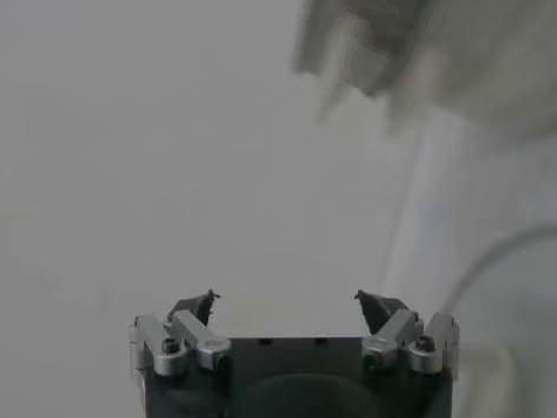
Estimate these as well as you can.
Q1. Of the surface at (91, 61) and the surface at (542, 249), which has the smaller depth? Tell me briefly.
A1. The closer one is the surface at (542, 249).

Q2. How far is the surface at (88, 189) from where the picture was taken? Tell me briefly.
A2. About 60.1 cm from the camera.

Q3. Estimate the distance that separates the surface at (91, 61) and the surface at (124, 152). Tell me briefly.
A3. Close to 15.3 cm.

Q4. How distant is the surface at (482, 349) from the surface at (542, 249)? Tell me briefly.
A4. Approximately 9.5 cm.

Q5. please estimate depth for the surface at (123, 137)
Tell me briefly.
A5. 60.5 cm or so.

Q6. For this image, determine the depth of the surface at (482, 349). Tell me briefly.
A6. Approximately 32.3 cm.

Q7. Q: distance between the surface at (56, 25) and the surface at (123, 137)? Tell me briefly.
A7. ~20.6 cm

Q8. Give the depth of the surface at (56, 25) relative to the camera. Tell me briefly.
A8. I'd say 59.5 cm.

